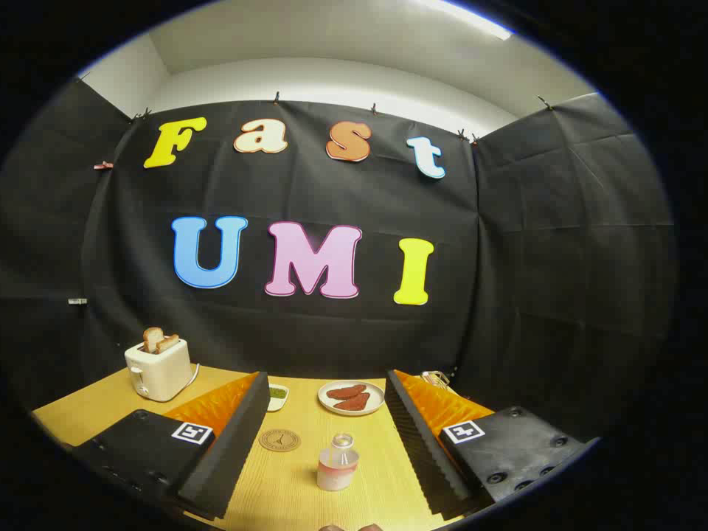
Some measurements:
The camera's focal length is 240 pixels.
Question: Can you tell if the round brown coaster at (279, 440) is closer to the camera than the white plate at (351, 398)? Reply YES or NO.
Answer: YES

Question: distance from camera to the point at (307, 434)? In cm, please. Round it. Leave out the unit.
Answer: 39

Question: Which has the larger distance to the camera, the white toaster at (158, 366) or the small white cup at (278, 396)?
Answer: small white cup

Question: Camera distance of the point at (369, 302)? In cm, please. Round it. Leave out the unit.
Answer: 89

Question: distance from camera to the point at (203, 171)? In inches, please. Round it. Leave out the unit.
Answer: 31

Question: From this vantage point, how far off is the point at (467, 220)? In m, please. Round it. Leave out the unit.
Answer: 1.02

